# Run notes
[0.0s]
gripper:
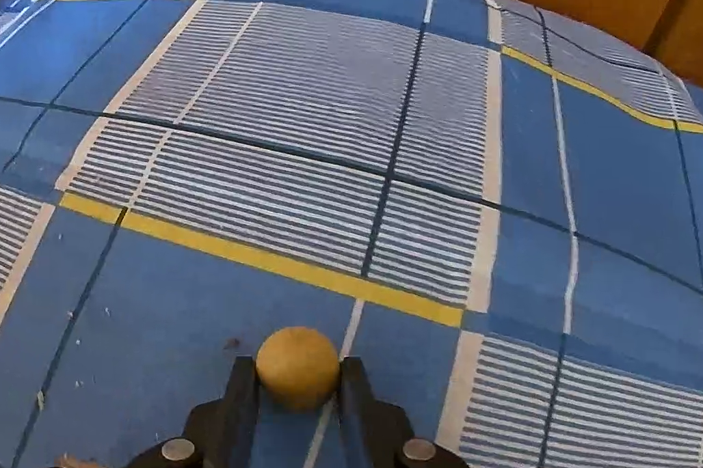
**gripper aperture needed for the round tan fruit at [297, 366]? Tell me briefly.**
2.5 cm, roughly.

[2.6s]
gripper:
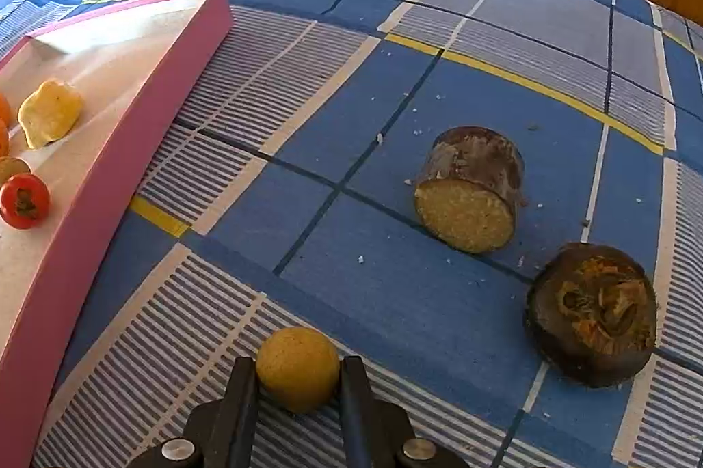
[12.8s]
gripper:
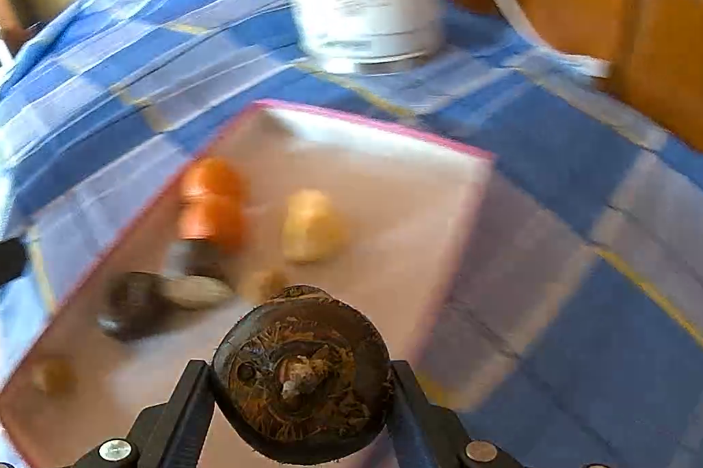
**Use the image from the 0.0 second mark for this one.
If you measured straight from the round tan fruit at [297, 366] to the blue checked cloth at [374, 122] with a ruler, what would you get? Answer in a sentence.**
I get 11.0 cm.

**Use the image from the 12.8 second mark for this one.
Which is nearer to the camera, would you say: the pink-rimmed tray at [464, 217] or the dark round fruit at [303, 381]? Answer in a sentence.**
The dark round fruit is closer.

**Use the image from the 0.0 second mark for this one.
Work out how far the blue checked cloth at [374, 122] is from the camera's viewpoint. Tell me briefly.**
Around 17.1 cm.

